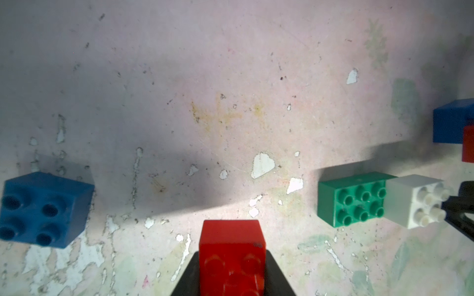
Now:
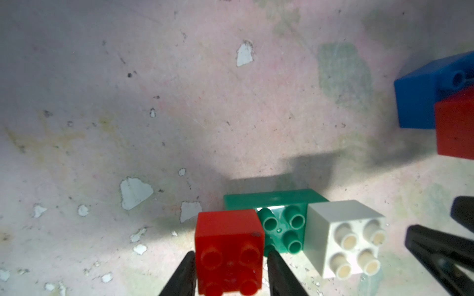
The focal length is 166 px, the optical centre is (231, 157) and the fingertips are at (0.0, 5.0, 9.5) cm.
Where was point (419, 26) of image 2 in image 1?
[451, 76]
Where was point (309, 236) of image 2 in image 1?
[389, 203]
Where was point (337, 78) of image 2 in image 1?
[402, 102]
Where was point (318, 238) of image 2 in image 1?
[400, 202]
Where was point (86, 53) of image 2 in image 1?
[259, 59]
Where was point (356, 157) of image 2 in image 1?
[405, 158]
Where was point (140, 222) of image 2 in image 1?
[260, 189]
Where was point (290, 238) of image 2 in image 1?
[376, 207]
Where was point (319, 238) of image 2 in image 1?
[401, 201]
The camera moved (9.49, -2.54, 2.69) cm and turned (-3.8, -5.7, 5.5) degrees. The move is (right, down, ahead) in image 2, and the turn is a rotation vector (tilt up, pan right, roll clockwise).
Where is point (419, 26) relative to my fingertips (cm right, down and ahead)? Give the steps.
Same point in image 1: (451, 76)
Lens distortion: small
Corrected for the turn = (451, 76) rotated by (3.8, 5.7, -5.5) degrees = (504, 21)
Parallax in x = 504 - 419 = 85 px
Pixels from centre = 504 - 231 = 273 px
Depth = (focal length * move right - pixels from centre * move ahead) / parallax = (166 * 9.49 - 273 * 2.69) / 85 = (1575.34 - 734.37) / 85 = 840.97 / 85 = 9.9 cm
Right of the camera: about 11.1 cm
Down from the camera: about -7.4 cm
From the fingertips = (right, down, depth) - fingertips = (11.1, -7.4, 9.9) - (0.0, 5.0, 9.5) = (11.1, -12.4, 0.4) cm
If I closed now, would that point be between the fingertips? no
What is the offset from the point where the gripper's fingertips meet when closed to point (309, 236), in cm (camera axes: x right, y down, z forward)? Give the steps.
Same point in image 1: (389, 203)
Lens distortion: small
Corrected for the turn = (389, 203) rotated by (3.8, 5.7, -5.5) degrees = (425, 178)
Parallax in x = 425 - 309 = 116 px
Pixels from centre = 425 - 231 = 194 px
Depth = (focal length * move right - pixels from centre * move ahead) / parallax = (166 * 9.49 - 194 * 2.69) / 116 = (1575.34 - 521.86) / 116 = 1053.48 / 116 = 9.1 cm
Right of the camera: about 4.3 cm
Down from the camera: about 4.1 cm
From the fingertips = (right, down, depth) - fingertips = (4.3, 4.1, 9.1) - (0.0, 5.0, 9.5) = (4.3, -0.9, -0.4) cm
If I closed now, would that point be between the fingertips? maybe
